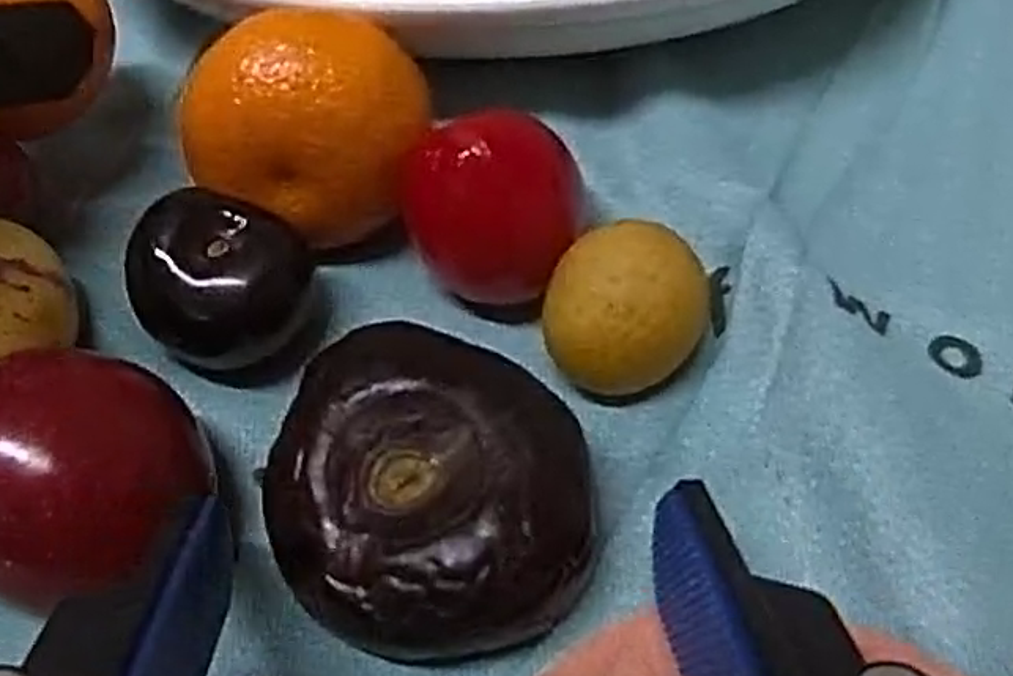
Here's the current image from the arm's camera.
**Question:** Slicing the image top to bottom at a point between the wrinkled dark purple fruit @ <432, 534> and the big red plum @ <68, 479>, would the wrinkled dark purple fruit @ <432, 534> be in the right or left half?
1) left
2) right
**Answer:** 2)

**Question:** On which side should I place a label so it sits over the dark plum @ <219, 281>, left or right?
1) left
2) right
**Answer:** 1)

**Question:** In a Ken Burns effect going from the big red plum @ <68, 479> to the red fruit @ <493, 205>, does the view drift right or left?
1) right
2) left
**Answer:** 1)

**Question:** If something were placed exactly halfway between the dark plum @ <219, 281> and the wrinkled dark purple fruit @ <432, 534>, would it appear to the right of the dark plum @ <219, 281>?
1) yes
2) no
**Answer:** 1)

